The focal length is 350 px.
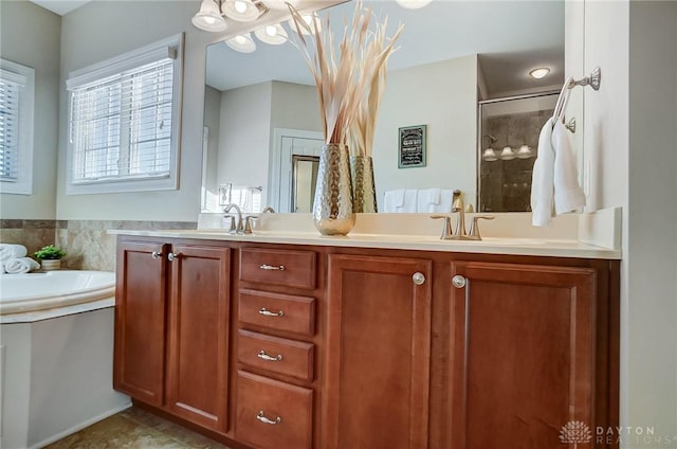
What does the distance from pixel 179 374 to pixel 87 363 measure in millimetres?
589

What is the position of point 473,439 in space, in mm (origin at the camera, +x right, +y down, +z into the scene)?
(392, 625, 1012)

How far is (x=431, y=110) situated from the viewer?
165cm

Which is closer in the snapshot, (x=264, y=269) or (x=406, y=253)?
(x=406, y=253)

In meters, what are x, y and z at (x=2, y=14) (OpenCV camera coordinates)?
(-2.64, -1.65, 2.74)

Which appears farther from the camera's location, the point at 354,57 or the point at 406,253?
the point at 354,57

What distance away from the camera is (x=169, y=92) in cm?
246

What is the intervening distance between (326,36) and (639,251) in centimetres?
163

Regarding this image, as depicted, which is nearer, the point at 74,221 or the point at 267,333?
the point at 267,333

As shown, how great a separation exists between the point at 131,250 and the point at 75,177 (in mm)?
1703

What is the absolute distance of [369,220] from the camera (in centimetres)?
174

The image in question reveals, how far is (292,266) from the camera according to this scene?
1.31 m

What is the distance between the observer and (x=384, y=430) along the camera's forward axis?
113 centimetres

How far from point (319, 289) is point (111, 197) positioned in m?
2.32

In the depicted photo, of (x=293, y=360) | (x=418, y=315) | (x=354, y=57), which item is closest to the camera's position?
(x=418, y=315)

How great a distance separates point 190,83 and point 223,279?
5.13ft

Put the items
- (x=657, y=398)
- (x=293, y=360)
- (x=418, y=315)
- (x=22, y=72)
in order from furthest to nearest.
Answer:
(x=22, y=72) → (x=293, y=360) → (x=418, y=315) → (x=657, y=398)

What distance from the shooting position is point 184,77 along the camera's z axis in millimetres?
2387

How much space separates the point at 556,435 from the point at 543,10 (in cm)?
158

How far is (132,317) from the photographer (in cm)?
180

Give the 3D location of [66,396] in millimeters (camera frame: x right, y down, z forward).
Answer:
(-1332, 840, 1704)

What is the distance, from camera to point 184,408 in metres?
1.59

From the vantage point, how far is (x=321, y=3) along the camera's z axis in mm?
1892
